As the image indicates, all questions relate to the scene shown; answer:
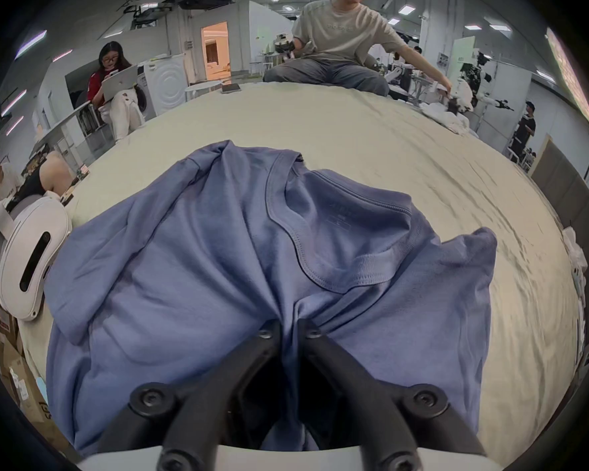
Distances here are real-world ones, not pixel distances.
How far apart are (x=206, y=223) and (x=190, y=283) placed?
0.05 m

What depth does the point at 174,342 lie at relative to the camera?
0.282ft

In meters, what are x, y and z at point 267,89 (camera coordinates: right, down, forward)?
(-0.094, -0.527, 0.545)

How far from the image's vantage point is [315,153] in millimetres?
226

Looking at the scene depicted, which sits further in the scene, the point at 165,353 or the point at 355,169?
the point at 355,169

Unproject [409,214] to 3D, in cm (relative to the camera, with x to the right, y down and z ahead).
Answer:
(8.5, -1.6, 12.3)

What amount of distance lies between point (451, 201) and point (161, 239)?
0.32 m

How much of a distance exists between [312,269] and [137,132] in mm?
594

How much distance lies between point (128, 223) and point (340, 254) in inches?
7.18

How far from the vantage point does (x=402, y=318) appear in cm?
10.1

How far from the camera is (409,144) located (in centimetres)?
28.0

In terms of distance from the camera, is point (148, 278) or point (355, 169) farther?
point (355, 169)

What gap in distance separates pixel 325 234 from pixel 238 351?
9.7 centimetres

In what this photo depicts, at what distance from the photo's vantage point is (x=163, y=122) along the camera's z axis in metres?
0.38

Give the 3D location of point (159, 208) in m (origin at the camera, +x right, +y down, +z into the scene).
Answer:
(-0.121, -0.025, 0.139)

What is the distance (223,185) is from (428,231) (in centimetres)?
17.7

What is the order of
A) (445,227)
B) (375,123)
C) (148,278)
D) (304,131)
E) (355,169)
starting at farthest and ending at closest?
(375,123)
(304,131)
(355,169)
(445,227)
(148,278)

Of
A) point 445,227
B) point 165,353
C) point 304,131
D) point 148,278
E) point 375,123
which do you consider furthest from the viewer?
point 375,123

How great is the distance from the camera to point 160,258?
0.391 ft

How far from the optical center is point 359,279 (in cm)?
10.6

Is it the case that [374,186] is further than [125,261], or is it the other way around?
[374,186]

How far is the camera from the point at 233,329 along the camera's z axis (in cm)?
9.7

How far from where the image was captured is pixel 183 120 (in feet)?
1.18
